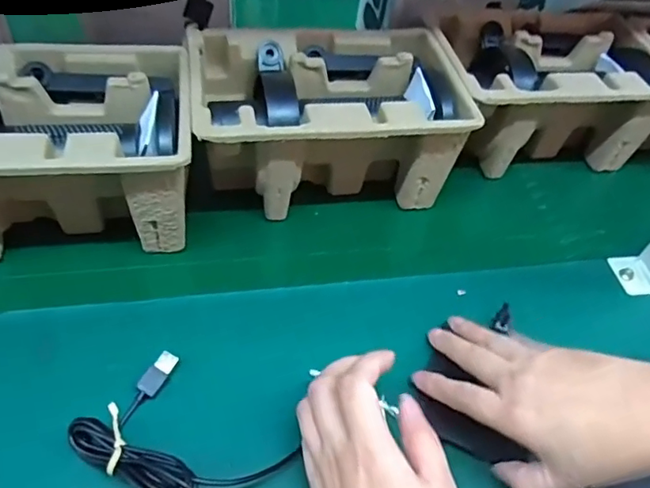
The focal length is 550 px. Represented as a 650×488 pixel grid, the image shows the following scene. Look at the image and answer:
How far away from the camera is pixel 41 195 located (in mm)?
409

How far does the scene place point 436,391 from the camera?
360mm

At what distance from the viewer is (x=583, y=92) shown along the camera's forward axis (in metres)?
0.486

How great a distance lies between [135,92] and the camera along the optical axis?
42.3cm

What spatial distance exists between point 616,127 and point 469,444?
0.358 metres

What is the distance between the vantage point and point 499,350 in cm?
35.6

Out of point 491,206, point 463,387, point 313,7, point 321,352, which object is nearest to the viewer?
point 463,387

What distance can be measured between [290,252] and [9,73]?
0.880 ft

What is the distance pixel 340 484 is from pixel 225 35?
368 mm

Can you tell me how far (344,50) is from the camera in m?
0.500

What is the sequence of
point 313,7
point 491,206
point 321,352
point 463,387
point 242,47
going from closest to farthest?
point 463,387, point 321,352, point 242,47, point 491,206, point 313,7

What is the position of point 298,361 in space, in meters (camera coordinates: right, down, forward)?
(-0.019, 0.085, 0.396)

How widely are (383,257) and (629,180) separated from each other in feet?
0.913

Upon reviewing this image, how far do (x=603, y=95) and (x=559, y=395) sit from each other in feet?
1.020

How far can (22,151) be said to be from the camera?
1.159ft

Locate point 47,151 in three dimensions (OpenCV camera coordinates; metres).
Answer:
(-0.184, -0.061, 0.364)

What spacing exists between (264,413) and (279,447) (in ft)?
0.084

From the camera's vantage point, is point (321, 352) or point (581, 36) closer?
point (321, 352)

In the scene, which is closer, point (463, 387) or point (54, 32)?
point (463, 387)

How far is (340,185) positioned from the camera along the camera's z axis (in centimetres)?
50.2

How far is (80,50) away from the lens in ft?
1.438

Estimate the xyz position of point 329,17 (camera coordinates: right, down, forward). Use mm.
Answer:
(7, -331, 803)

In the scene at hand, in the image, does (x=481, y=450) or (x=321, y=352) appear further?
(x=321, y=352)
